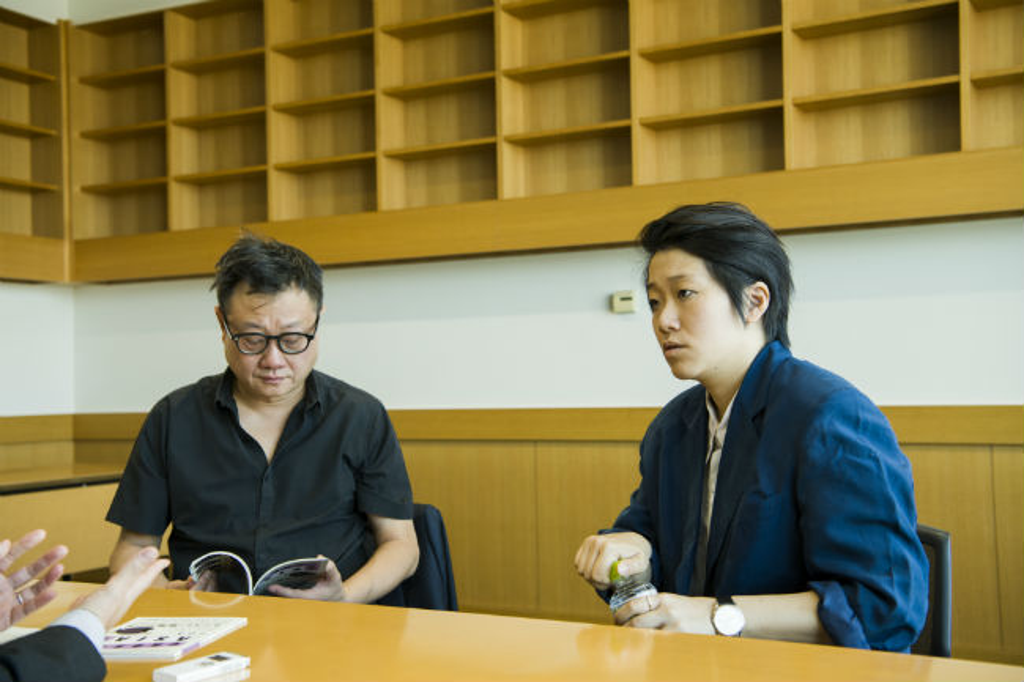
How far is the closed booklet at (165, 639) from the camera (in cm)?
135.6
